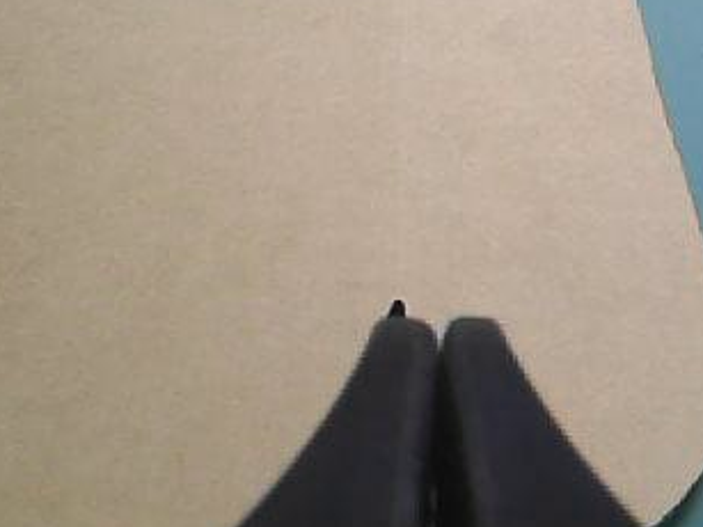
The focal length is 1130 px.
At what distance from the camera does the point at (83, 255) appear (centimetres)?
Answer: about 36.1 cm
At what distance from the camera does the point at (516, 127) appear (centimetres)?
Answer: about 40.6 cm
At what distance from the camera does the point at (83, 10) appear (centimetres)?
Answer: about 45.1 cm
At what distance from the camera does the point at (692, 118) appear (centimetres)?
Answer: about 41.3 cm
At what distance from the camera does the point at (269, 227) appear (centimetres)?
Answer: about 36.9 cm
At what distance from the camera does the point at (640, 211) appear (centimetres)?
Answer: about 37.6 cm
